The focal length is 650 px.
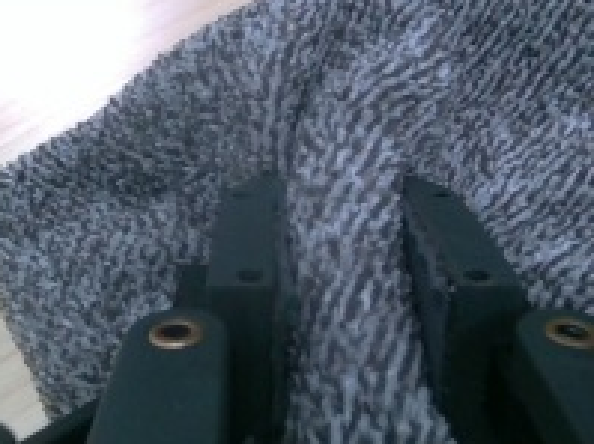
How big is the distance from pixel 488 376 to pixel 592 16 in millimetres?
66

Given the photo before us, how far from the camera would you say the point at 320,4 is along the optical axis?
0.368 ft

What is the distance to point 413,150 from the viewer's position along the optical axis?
102mm

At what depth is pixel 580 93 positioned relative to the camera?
0.348ft

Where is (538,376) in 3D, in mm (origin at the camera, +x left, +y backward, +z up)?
(-24, -66, -15)

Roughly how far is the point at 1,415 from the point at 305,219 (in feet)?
0.415

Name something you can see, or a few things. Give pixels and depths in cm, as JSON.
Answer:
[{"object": "grey terry cloth", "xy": [473, 114], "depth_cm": 10.8}]

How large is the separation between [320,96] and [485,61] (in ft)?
0.095

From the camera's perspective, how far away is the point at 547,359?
0.067 meters

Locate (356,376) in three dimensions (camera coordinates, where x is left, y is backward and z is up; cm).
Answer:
(-0.7, -8.2, -1.9)

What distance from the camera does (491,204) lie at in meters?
0.100

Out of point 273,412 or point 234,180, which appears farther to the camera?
point 234,180

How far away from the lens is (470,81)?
4.33 inches

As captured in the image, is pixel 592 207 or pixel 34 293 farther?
pixel 34 293

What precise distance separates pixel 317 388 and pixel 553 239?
0.136 ft

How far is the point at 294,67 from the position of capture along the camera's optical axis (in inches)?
4.35

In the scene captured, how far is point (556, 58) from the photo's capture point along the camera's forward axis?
0.109 metres
